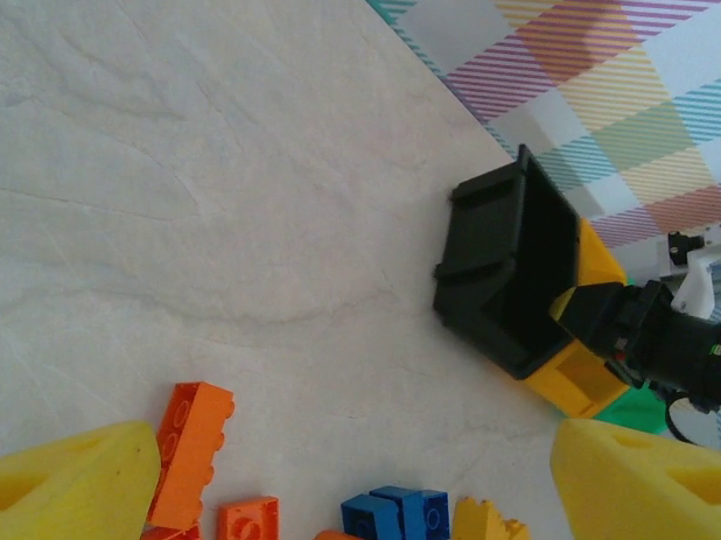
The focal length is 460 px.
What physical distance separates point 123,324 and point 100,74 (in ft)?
0.460

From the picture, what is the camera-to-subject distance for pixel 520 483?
444 mm

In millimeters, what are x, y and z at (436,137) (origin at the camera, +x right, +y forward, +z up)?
(78, 473, 137)

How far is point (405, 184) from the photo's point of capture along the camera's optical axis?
419 mm

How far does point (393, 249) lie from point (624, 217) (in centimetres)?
48.1

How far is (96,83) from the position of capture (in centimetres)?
24.6

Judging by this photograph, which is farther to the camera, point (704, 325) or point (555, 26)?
point (555, 26)

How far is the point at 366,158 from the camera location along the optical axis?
39.0 cm

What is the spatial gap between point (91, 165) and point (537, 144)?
525 mm

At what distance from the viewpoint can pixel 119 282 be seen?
9.18 inches

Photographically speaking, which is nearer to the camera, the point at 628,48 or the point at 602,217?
the point at 628,48

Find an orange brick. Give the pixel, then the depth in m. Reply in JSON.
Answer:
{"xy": [195, 450], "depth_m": 0.212}

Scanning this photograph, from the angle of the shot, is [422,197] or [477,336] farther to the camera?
[422,197]

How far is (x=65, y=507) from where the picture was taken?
64mm

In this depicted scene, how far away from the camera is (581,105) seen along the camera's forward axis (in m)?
0.534

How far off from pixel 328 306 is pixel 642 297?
0.237 m

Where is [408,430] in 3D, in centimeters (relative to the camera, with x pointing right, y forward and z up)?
(3.7, 35.4, -12.5)

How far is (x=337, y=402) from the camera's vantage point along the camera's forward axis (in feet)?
1.027
